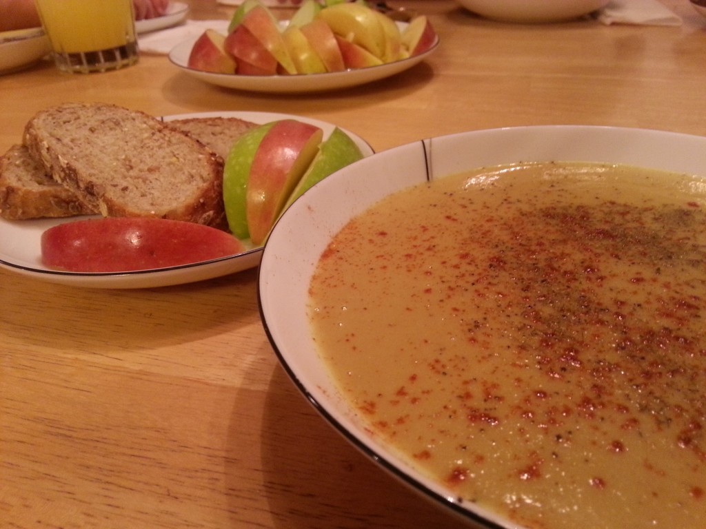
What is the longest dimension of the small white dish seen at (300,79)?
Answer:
Approximately 15.3 cm
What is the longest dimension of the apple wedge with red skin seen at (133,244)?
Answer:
Approximately 7.3 cm
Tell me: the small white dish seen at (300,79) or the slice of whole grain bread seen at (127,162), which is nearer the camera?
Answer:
The slice of whole grain bread
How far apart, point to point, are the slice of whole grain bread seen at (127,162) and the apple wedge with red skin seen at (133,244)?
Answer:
Approximately 8.3 cm
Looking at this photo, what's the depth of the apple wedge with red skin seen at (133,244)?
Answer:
Approximately 27.4 cm
